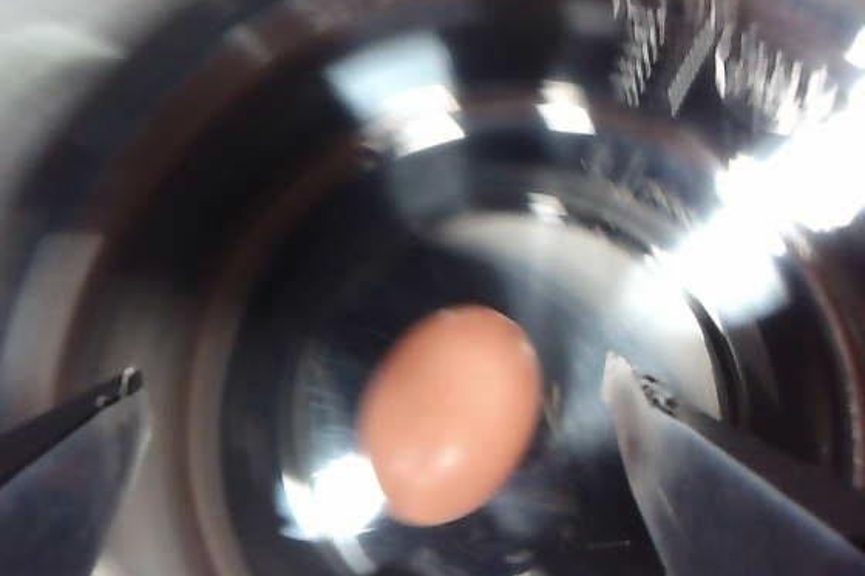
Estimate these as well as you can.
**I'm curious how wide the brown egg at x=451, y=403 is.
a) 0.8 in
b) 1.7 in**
b) 1.7 in

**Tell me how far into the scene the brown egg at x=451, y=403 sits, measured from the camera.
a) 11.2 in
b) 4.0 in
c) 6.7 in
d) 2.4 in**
c) 6.7 in

